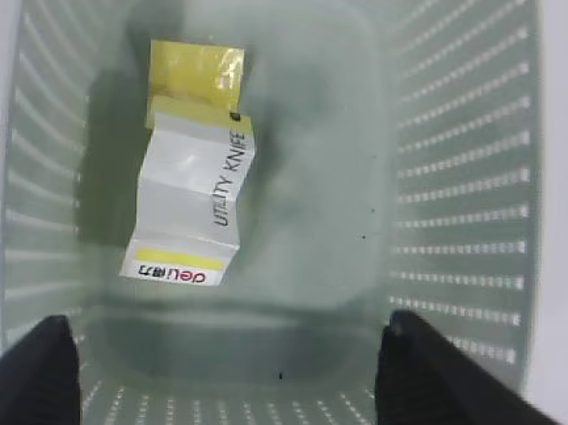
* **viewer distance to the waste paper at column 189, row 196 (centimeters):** 23
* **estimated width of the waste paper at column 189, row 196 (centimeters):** 4
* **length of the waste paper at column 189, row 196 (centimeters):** 9
